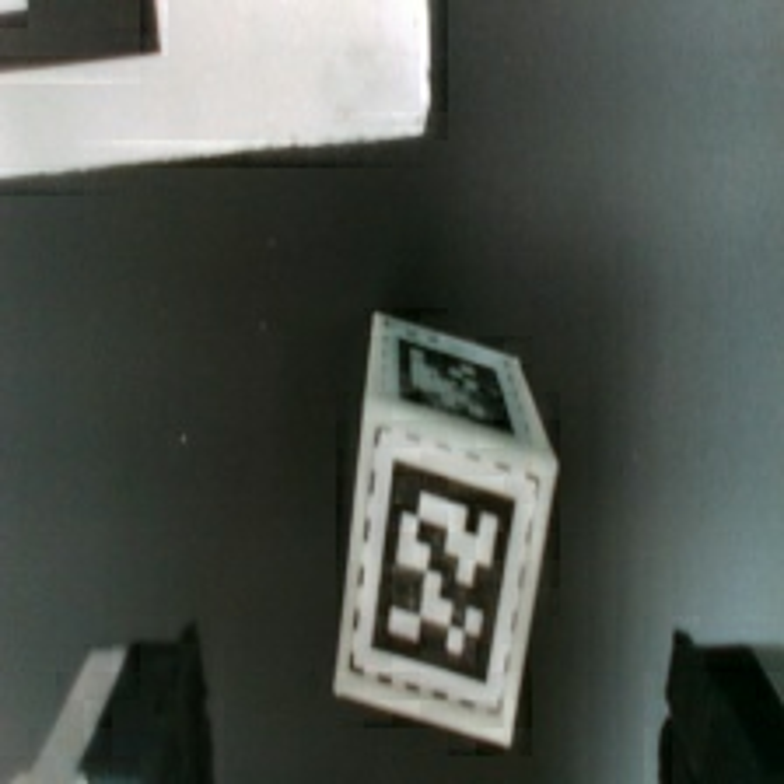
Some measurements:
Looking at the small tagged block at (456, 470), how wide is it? A gripper closing on the small tagged block at (456, 470) needs an opening of about 3.0 cm.
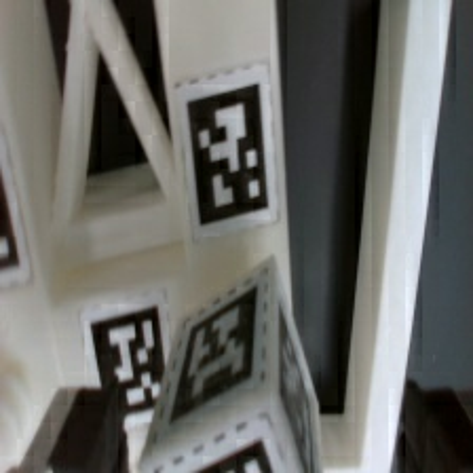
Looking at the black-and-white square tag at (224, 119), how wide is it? A gripper closing on the black-and-white square tag at (224, 119) needs an opening of about 2.5 cm.
